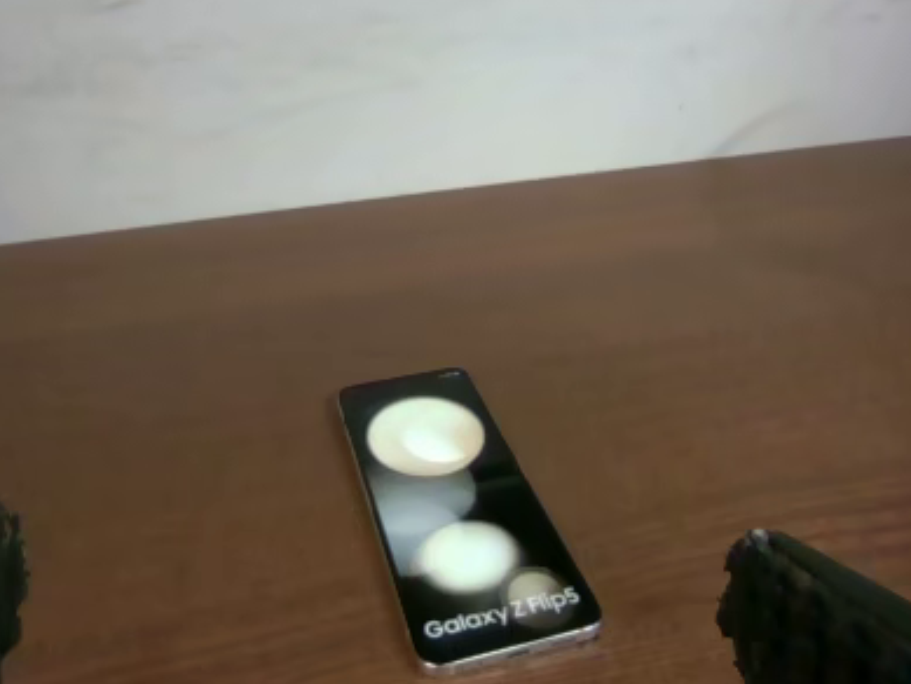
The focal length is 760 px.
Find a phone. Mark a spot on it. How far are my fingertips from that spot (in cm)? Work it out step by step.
Where the fingertips would meet: at (382, 566), depth ≈ 9.5 cm
Phone: at (495, 591), depth ≈ 28.8 cm
Ahead = object depth − fingertip depth = 28.8 − 9.5 = 19.3 cm
Right of the fingertips ≈ 4.1 cm
Down from the fingertips ≈ 7.8 cm
Distance = √(ahead² + right² + down²) = √(19.3² + 4.1² + 7.8²) = 21.2 cm
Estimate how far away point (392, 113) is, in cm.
60.5
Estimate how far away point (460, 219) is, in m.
0.596
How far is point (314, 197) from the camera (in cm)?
62.7
